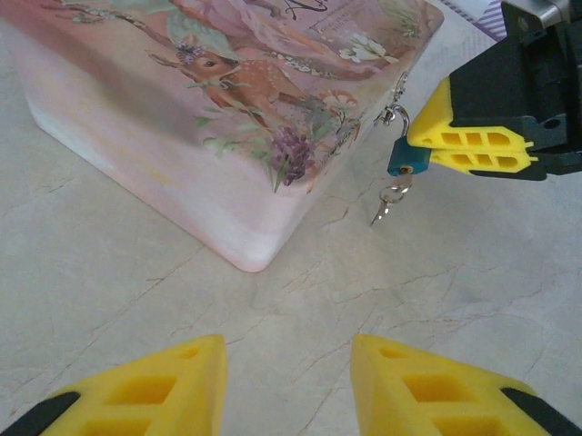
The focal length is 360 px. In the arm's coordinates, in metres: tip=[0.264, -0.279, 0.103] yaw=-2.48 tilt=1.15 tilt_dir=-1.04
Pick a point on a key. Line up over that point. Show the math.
Key: pixel (390, 198)
Spot straight below the gripper: (234, 414)
Gap right in the image ≈ 0.095 m
Gap up in the image ≈ 0.137 m
Image right, in the arm's axes = (cos(yaw), sin(yaw)) = (cos(-2.48), sin(-2.48)) = (-0.789, -0.614)
Image up, in the arm's axes = (-sin(yaw), cos(yaw)) = (0.614, -0.789)
Move = gap right × image right + gap up × image up = 0.095 × (-0.789, -0.614) + 0.137 × (0.614, -0.789) = (0.009, -0.166) m
New position = tip + move = (0.264, -0.279) + (0.009, -0.166) = (0.273, -0.445) m
Length of the move = √(0.009² + (-0.166)²) = 0.166 m
Lined up before the move (within 0.02 m)? 0.166 ≥ 0.02, so no
